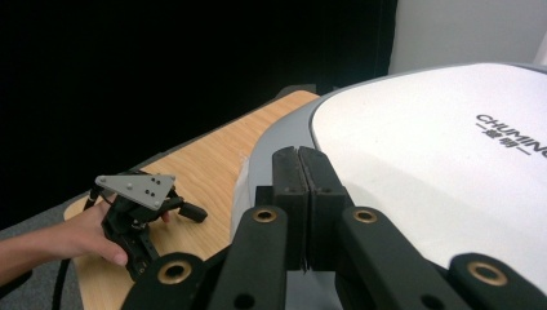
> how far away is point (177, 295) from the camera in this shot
Around 5.0 centimetres.
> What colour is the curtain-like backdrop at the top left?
The backdrop is black.
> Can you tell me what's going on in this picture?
Closed gripper jaws point toward a wooden table and a large rounded surface with printed lettering, while a person's hand at the left holds a dark mechanical device with a metal plate.
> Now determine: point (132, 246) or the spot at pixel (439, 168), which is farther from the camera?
Probably point (132, 246).
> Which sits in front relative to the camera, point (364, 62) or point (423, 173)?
Point (423, 173), I think.
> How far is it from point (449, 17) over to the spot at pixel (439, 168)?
180.4 centimetres
